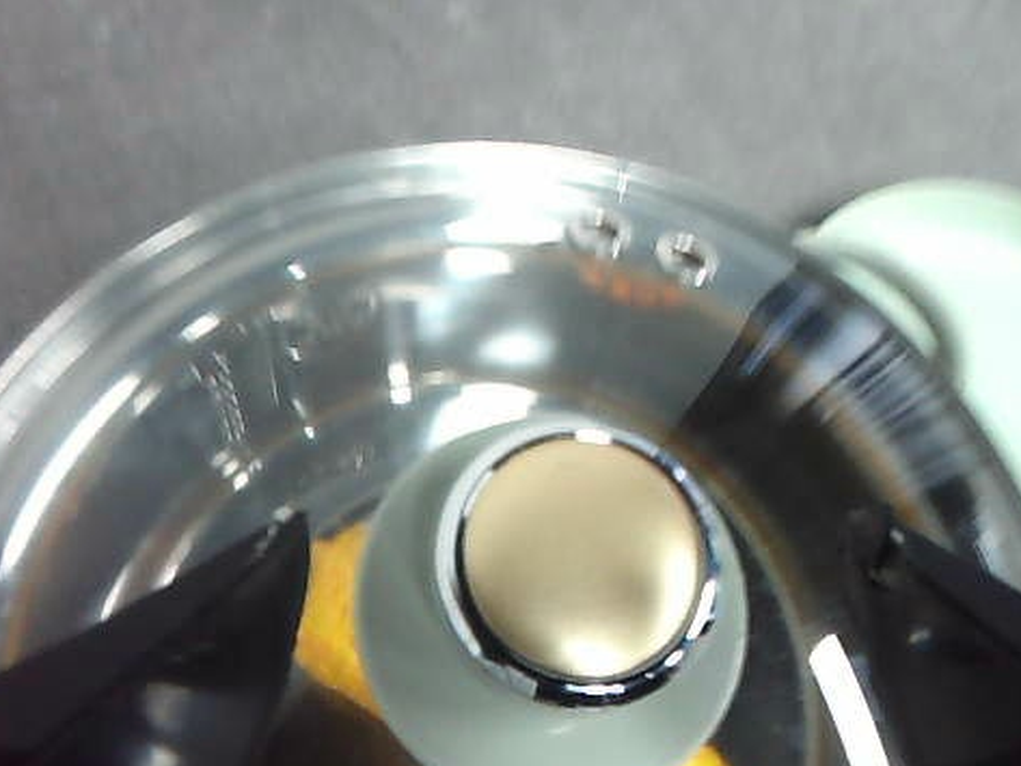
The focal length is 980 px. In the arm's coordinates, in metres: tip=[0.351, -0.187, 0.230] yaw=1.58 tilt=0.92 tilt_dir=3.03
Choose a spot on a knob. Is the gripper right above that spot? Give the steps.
Knob: at (583, 568)
Where the gripper would land: (553, 596)
Error right in the picture ≈ 0.005 m
Error up in the picture ≈ 0.005 m
Picture right, in the arm's axes = (cos(yaw), sin(yaw)) = (cos(1.58), sin(1.58)) = (-0.009, 1.000)
Picture up, in the arm's axes = (-sin(yaw), cos(yaw)) = (-1.000, -0.009)
Move = error right × picture right + error up × picture up = 0.005 × (-0.009, 1.000) + 0.005 × (-1.000, -0.009) = (-0.005, 0.005) m
Goal = tip + move = (0.351, -0.187) + (-0.005, 0.005) = (0.346, -0.182) m
Length of the move = √((-0.005)² + 0.005²) = 0.007 m
Lined up (within 0.02 m)? 0.007 < 0.02, so yes
